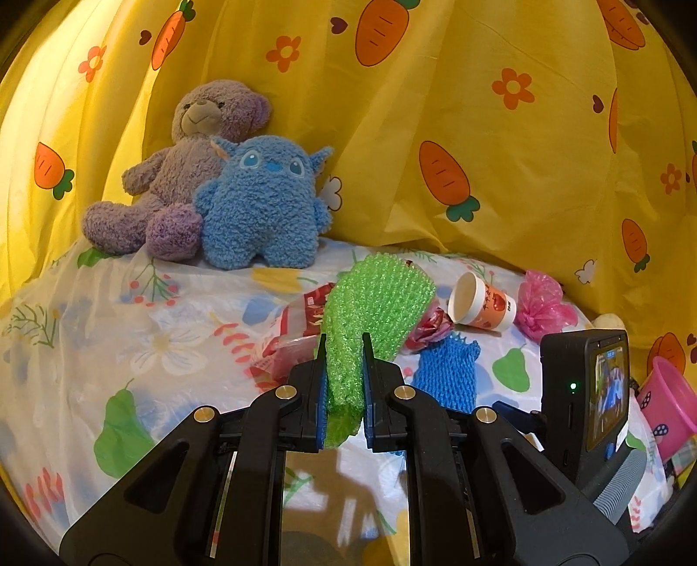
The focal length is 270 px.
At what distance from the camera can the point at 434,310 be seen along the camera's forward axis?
27.0 centimetres

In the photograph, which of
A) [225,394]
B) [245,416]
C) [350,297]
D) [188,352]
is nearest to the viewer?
[245,416]

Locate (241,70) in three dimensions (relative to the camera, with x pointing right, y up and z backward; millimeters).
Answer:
(-204, 409, -376)

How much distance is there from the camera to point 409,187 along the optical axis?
423 mm

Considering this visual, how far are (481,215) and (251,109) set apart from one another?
0.473 m

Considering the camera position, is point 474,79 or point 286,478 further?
point 474,79

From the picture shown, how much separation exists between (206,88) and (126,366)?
464 mm

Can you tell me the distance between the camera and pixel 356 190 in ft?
1.252

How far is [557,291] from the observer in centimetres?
29.6

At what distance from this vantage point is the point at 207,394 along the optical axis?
0.591 ft

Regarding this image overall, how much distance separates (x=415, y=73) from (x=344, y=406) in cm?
37.7

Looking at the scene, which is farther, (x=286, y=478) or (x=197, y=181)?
(x=197, y=181)

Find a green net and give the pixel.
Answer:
(375, 305)

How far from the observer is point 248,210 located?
0.314 m

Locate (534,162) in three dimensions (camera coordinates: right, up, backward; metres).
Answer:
(0.322, 0.195, -0.334)

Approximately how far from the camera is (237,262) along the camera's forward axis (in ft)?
1.083

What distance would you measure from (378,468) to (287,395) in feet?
0.454

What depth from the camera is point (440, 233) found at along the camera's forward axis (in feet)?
1.606
